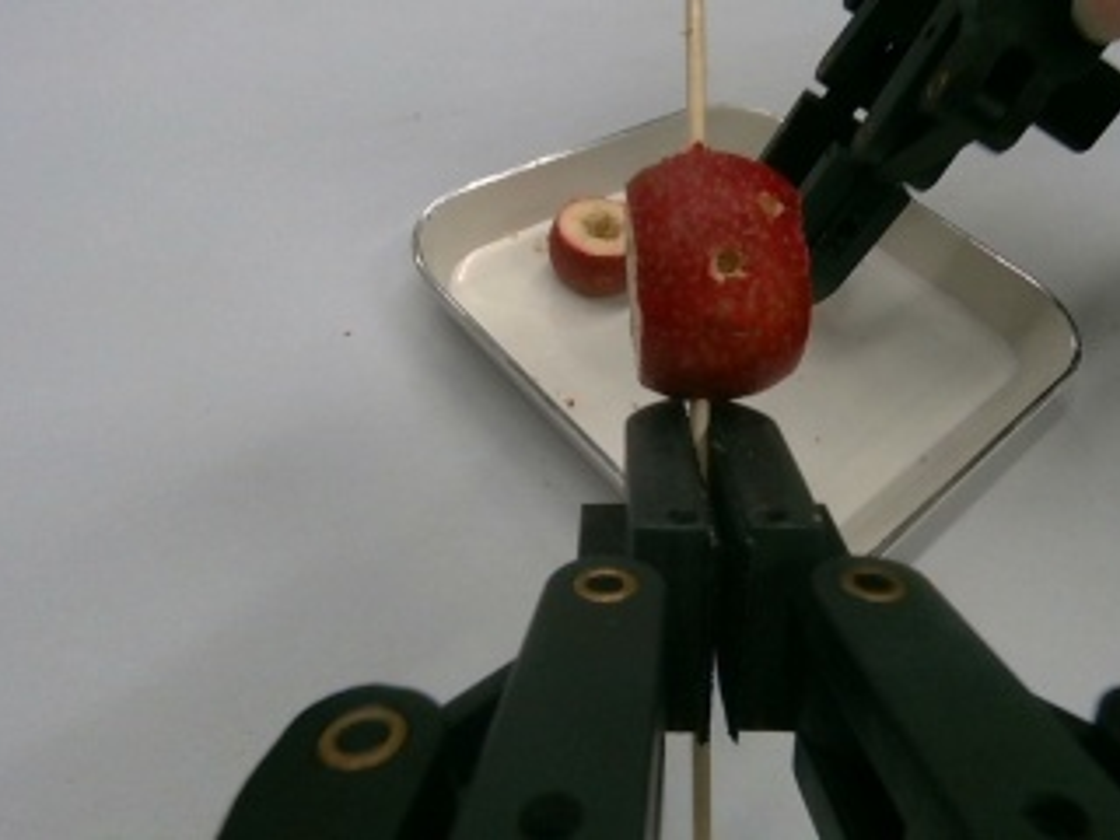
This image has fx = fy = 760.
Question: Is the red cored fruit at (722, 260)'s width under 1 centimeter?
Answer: no

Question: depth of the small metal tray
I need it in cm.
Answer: 22.6 centimeters

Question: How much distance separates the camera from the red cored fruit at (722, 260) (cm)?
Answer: 8.8 centimeters

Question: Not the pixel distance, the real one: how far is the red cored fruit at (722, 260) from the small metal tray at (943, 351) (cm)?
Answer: 16.2 centimeters

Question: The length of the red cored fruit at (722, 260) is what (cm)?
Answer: 3.0 centimeters

